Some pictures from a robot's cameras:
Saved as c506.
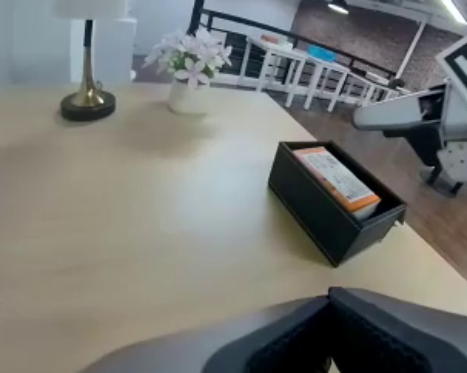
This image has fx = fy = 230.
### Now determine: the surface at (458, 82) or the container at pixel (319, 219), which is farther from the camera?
container at pixel (319, 219)

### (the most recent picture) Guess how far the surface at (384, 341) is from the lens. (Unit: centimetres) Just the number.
5.8

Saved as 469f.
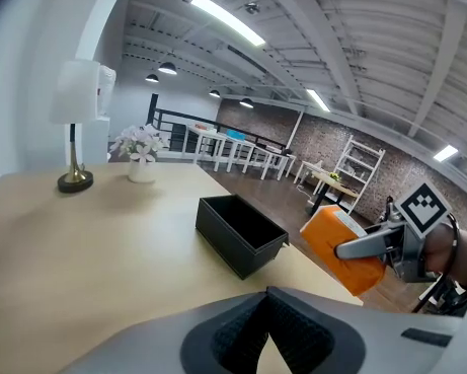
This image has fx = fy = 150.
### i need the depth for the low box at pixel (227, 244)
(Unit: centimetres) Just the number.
31.7

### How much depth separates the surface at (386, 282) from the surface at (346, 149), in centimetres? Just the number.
253.1

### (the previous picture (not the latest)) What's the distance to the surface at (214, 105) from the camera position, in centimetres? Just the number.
69.6

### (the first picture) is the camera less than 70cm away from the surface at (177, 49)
Yep.

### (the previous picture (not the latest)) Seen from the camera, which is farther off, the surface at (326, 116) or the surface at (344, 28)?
surface at (344, 28)

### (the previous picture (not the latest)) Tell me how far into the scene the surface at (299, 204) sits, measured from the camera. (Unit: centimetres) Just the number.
35.5

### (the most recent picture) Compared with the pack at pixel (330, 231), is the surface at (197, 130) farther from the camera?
Yep.

